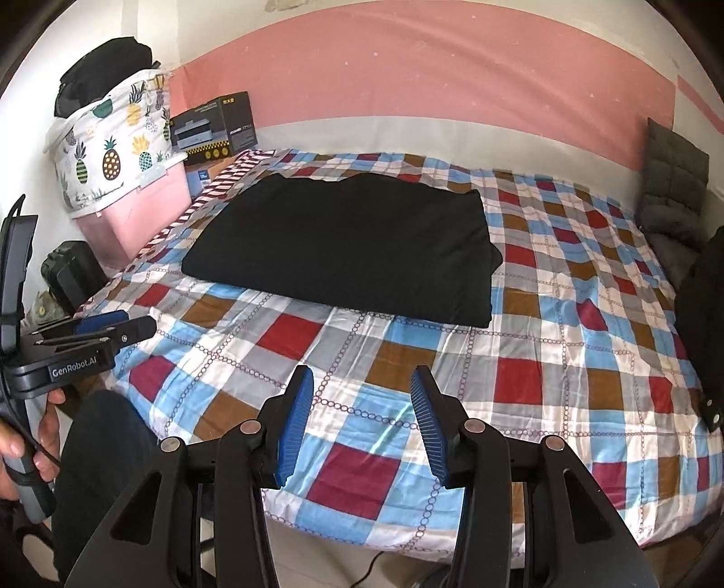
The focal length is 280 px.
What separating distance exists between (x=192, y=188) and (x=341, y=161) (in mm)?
589

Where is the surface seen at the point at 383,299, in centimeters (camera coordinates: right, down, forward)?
(3.2, -0.7, 36.5)

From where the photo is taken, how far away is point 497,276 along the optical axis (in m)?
0.455

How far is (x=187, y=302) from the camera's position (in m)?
0.420

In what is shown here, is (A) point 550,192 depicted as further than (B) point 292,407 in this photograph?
Yes

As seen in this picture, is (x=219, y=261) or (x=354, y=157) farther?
(x=354, y=157)

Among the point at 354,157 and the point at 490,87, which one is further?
the point at 354,157

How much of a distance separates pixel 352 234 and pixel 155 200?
0.757 m

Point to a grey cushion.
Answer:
(674,181)

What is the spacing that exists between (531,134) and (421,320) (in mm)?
791

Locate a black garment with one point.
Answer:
[706,326]

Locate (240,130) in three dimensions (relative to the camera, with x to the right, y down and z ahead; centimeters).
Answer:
(-47.7, -69.4, 87.7)

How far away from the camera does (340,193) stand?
1.565 ft

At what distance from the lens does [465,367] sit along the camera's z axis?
33.0cm

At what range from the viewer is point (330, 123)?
864 millimetres

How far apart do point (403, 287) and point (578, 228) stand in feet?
2.043

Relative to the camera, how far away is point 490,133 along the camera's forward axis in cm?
71.2

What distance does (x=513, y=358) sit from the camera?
1.095ft

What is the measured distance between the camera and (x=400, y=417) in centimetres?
28.6
